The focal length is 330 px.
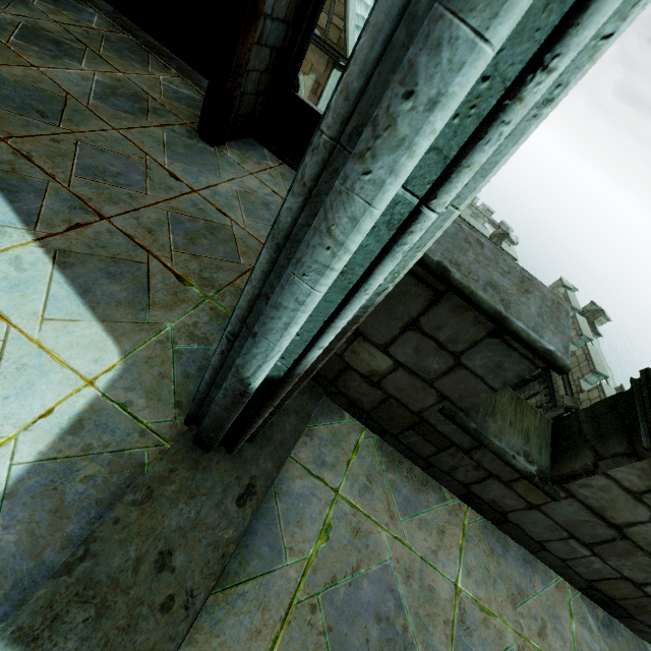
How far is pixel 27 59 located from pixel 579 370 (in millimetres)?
20145

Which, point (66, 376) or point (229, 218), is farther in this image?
point (229, 218)

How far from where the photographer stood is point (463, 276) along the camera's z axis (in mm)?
1966

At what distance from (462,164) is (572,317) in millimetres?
22272

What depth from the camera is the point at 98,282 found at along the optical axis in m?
2.61

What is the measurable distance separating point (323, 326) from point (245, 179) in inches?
163

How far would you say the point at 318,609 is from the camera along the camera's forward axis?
2.00 m

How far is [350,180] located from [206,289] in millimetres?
2538

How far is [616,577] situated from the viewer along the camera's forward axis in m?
2.77

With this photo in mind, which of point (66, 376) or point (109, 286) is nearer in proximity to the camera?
point (66, 376)

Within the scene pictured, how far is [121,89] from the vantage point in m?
4.55

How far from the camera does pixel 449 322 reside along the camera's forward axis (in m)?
2.13

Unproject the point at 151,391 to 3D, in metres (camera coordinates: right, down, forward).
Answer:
(-1.23, 0.46, 2.30)

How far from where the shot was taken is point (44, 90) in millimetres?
3734

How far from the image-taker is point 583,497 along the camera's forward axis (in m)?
2.46

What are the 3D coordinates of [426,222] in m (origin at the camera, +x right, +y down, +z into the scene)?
(0.29, -0.30, 0.93)

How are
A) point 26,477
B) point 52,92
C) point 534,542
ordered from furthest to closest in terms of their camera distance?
1. point 52,92
2. point 534,542
3. point 26,477

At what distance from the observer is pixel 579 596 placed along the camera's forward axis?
3.02 meters

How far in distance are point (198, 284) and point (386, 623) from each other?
2.99 metres

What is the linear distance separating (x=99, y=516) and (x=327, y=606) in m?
1.46

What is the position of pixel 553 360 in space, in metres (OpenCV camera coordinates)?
(1.37, 0.21, 1.95)

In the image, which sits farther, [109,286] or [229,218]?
[229,218]

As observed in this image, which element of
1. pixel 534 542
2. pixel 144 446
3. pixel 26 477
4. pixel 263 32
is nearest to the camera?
pixel 26 477
